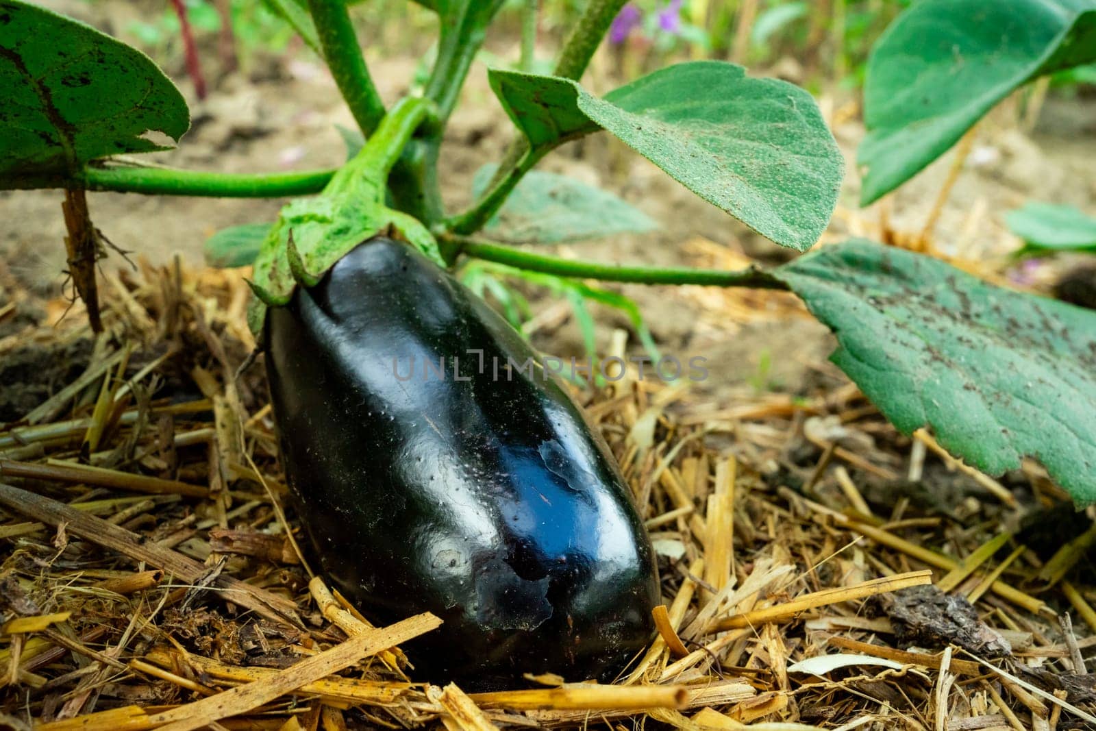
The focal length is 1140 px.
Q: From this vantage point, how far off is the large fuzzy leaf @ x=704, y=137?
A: 0.32m.
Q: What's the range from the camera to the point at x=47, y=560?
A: 0.31m.
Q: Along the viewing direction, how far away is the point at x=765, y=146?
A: 0.32m.
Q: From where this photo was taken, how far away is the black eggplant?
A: 0.31m.
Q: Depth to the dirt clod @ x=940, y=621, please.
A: 0.34m.
